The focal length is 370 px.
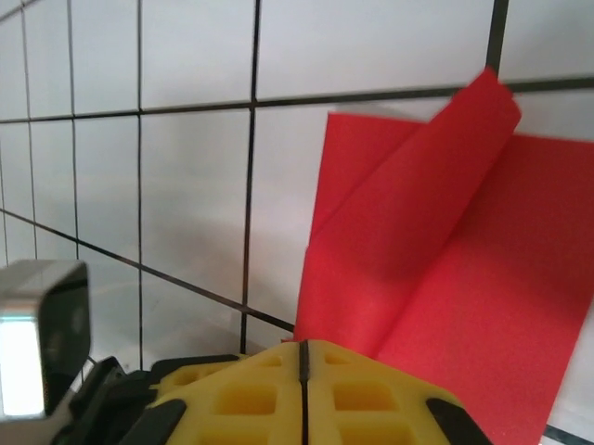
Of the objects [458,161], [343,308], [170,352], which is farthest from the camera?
[170,352]

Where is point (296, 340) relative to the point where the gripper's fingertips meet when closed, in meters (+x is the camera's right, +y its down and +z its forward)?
(-0.002, 0.014, 0.062)

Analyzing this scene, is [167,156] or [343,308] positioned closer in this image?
[343,308]

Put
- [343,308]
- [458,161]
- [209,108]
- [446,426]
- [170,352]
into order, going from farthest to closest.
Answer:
[170,352] → [209,108] → [343,308] → [458,161] → [446,426]

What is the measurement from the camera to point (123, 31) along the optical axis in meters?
0.232

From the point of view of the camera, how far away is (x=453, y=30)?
115mm

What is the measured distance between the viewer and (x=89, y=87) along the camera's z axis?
26.8cm

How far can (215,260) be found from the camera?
197 mm

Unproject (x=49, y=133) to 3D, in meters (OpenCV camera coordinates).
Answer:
(-0.218, -0.083, 0.321)

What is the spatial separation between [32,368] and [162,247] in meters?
0.117

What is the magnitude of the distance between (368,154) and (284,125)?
0.044 meters

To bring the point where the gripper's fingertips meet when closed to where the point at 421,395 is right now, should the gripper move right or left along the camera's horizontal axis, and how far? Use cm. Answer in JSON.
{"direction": "right", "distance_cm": 2.0}

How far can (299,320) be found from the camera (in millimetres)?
152

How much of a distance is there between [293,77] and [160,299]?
0.528ft

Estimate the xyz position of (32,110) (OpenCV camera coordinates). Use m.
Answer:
(-0.248, -0.109, 0.341)

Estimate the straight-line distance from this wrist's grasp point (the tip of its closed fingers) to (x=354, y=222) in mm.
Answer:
53

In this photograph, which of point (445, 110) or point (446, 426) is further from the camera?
point (445, 110)

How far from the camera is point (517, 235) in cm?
10.9

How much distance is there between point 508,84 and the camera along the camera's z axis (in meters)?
0.107

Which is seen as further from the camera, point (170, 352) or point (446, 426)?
point (170, 352)

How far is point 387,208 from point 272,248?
68 mm

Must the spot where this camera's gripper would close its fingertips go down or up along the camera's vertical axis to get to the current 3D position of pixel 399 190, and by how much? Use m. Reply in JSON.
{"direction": "up", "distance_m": 0.046}

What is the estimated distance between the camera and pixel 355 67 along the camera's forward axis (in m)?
0.137

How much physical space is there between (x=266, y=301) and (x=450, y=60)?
0.409 ft

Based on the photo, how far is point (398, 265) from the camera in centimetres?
11.8

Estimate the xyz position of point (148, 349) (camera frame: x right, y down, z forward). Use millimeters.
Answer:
(-102, 84, 250)

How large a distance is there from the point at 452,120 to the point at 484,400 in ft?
0.296
